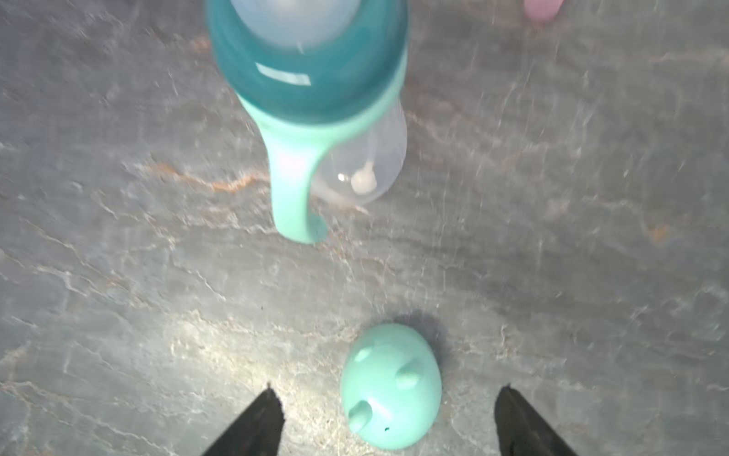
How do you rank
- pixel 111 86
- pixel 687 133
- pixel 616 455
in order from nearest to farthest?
pixel 616 455 < pixel 687 133 < pixel 111 86

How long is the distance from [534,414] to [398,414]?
10.7 cm

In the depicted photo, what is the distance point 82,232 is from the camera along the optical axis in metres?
0.250

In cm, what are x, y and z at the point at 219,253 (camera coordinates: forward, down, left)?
(24.0, 1.8, 10.8)

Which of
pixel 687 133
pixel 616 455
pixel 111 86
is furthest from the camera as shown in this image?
pixel 111 86

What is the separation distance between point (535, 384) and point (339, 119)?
0.220m

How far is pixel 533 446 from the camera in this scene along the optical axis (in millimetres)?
74

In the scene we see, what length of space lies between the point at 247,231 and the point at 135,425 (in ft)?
0.488

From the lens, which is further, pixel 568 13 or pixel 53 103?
pixel 53 103

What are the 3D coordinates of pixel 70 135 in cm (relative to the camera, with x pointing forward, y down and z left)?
(26.1, -6.8, 22.9)

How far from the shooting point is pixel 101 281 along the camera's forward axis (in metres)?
0.244

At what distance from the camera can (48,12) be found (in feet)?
0.905

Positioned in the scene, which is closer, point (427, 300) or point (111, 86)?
point (427, 300)

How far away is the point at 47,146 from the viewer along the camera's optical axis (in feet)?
0.857

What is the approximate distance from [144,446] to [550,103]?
0.384 metres

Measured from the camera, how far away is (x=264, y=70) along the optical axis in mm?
94

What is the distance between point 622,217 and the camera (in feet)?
0.725

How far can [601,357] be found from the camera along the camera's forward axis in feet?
0.691

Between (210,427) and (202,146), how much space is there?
0.637 feet

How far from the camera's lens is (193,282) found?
23.9 cm

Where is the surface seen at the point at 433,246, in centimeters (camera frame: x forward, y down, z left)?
(22.9, 1.3, -5.3)

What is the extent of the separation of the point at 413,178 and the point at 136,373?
24.3 cm

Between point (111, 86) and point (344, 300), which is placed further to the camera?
point (111, 86)
